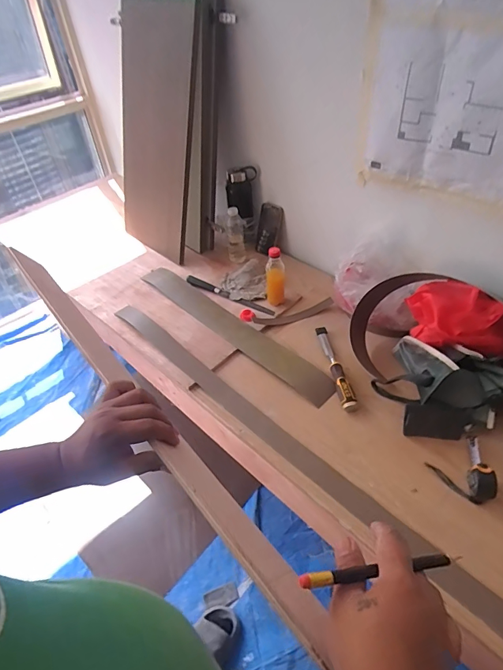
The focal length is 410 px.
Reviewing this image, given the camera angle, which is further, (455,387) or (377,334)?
(377,334)

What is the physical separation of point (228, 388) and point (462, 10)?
0.891 meters

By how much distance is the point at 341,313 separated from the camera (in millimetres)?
1173

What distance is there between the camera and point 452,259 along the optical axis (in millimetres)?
1012

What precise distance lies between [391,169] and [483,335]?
42.8 cm

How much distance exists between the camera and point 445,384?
84.4 cm

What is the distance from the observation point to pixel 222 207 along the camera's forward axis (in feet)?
4.651

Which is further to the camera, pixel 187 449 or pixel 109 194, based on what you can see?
pixel 109 194

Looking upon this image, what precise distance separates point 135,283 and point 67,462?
102.3cm

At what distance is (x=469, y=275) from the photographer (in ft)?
3.294

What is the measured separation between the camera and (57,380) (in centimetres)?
199.7

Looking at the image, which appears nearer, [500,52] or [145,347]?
[500,52]

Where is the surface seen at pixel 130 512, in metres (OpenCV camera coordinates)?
(-0.448, 0.659, 1.504)

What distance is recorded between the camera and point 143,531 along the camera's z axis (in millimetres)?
1475

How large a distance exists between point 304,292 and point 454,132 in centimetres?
57.9

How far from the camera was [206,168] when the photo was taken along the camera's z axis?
130.1 centimetres

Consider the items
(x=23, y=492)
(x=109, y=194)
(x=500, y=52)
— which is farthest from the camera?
(x=109, y=194)

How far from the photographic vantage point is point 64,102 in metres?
2.110

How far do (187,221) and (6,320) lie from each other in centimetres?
158.7

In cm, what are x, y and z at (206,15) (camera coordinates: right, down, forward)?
(-11.5, -81.1, 103.2)

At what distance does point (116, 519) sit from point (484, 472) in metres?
1.270

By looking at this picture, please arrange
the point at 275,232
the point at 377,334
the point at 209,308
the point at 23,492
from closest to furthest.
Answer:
the point at 23,492 < the point at 377,334 < the point at 209,308 < the point at 275,232

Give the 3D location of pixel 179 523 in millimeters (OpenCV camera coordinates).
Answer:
(-262, 683, 1472)
